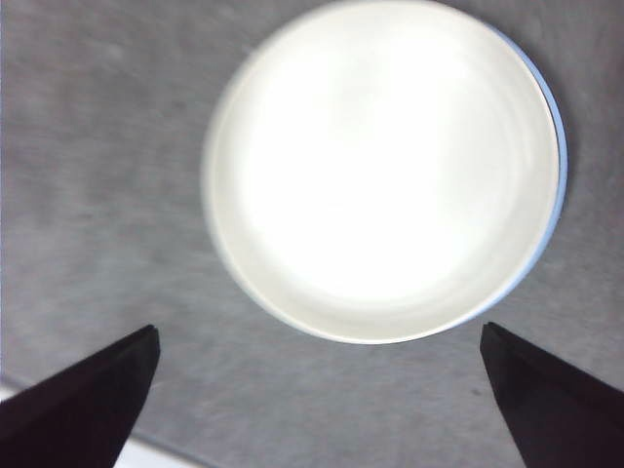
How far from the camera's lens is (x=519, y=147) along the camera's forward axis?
0.261 m

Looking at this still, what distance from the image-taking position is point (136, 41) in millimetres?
356

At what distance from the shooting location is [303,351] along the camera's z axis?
30.4 cm

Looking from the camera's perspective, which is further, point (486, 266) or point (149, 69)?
point (149, 69)

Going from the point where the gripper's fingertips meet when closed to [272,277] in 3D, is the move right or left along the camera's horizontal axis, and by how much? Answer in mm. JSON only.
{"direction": "left", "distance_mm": 34}

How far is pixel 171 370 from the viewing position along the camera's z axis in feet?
1.111

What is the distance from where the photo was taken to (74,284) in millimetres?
370

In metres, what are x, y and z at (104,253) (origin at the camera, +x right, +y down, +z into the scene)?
(-0.175, 0.017, 0.360)

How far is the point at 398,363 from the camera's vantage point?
283mm

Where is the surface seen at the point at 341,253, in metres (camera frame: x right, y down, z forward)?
(0.015, 0.014, 0.294)

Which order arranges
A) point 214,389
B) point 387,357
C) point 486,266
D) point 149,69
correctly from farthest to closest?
point 149,69 > point 214,389 > point 387,357 > point 486,266

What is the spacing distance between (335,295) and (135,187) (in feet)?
0.607

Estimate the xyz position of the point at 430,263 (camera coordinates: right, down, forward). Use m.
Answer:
(0.069, 0.020, 0.276)

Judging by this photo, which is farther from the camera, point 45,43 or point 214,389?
point 45,43

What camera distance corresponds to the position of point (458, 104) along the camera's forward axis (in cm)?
27.2

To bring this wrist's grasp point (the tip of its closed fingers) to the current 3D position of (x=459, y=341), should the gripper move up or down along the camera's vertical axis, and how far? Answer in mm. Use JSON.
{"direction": "down", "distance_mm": 38}

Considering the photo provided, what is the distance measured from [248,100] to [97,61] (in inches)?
6.30

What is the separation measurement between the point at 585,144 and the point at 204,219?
0.255 meters

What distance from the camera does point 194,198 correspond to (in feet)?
1.098

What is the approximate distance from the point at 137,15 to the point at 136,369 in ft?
1.115

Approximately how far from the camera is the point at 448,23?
260 mm

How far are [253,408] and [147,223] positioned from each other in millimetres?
162

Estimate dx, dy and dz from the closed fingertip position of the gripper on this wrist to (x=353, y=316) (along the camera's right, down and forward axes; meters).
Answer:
(0.021, 0.026, 0.166)

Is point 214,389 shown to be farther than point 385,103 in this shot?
Yes

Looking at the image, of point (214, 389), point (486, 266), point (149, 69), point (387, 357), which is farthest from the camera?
point (149, 69)

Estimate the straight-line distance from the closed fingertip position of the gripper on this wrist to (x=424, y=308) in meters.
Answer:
0.163

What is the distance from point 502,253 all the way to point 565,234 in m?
0.036
